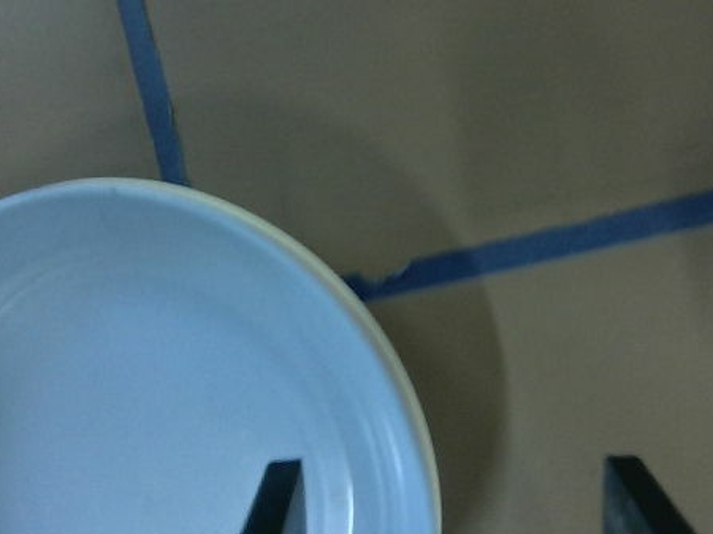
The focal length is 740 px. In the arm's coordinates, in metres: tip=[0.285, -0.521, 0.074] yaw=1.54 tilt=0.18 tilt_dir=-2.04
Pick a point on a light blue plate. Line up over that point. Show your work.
Light blue plate: at (111, 346)
Spot straight below the gripper: (475, 398)
Offset right in the picture ≈ -0.123 m
Offset up in the picture ≈ 0.016 m
Picture right, in the arm's axes = (cos(yaw), sin(yaw)) = (cos(1.54), sin(1.54)) = (0.031, 1.000)
Picture up, in the arm's axes = (-sin(yaw), cos(yaw)) = (-1.000, 0.031)
Move = offset right * picture right + offset up * picture up = -0.123 * (0.031, 1.000) + 0.016 * (-1.000, 0.031) = (-0.020, -0.123) m
New position = tip + move = (0.285, -0.521) + (-0.020, -0.123) = (0.265, -0.644) m
Distance to move = sqrt((-0.020)^2 + (-0.123)^2) = 0.125 m
Lined up to begin with (within 0.02 m)? 0.125 >= 0.02, so no
